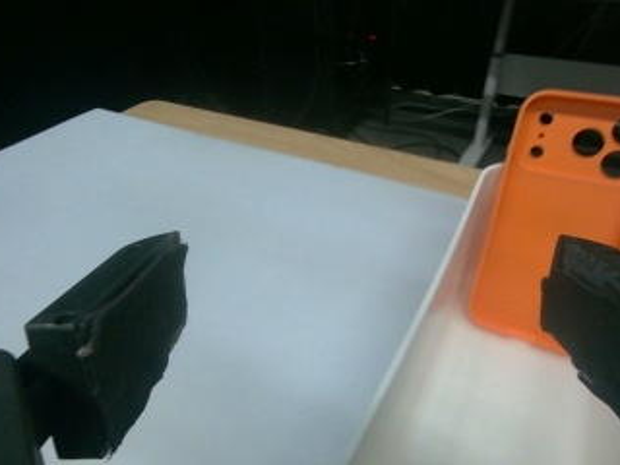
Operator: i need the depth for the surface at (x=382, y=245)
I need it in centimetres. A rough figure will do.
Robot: 36 cm
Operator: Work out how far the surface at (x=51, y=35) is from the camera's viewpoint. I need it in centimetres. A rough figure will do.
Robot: 114 cm
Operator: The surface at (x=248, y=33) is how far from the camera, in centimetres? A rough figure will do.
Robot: 147 cm
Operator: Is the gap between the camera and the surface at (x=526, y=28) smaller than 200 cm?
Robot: yes
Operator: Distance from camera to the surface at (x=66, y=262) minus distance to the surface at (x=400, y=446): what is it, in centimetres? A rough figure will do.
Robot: 13 cm
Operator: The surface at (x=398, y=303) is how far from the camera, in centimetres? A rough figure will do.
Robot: 31 cm
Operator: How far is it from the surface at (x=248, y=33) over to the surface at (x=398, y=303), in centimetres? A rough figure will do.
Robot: 141 cm
